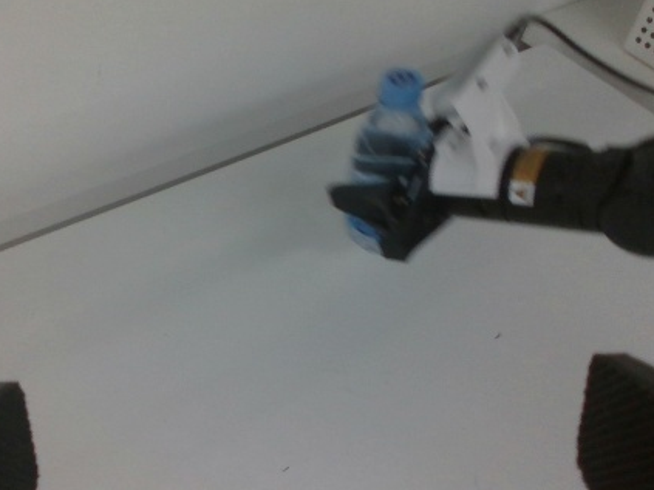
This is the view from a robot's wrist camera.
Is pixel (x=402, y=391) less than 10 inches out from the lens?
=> No.
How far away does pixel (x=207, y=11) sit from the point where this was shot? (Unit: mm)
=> From the viewpoint of this photo, pixel (x=207, y=11) is 640 millimetres away.
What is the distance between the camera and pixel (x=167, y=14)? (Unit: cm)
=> The camera sees pixel (x=167, y=14) at a depth of 61.5 centimetres.
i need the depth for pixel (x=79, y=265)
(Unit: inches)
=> Along the camera's viewing axis, pixel (x=79, y=265) is 23.9 inches out.
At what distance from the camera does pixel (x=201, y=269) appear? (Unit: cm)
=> The distance between the lens and pixel (x=201, y=269) is 62.6 centimetres.
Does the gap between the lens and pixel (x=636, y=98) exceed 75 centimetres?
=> Yes.
